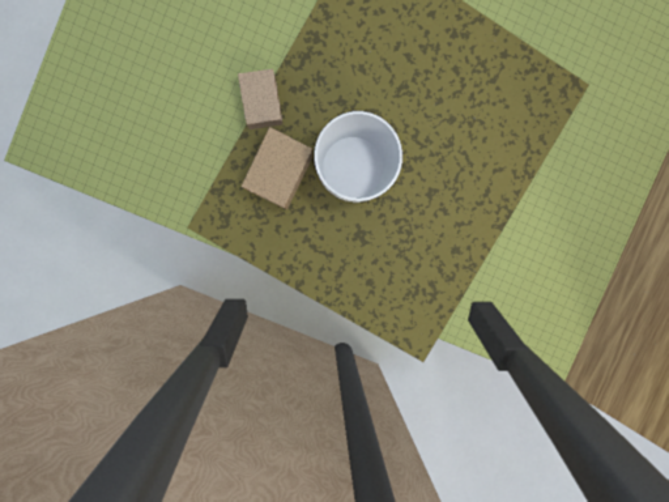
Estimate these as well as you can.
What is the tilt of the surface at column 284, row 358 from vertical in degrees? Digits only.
0
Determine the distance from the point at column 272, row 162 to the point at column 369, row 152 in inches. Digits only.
5
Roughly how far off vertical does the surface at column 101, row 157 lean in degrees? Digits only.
90
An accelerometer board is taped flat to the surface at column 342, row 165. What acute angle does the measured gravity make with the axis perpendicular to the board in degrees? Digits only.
0
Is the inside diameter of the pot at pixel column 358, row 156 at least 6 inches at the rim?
no
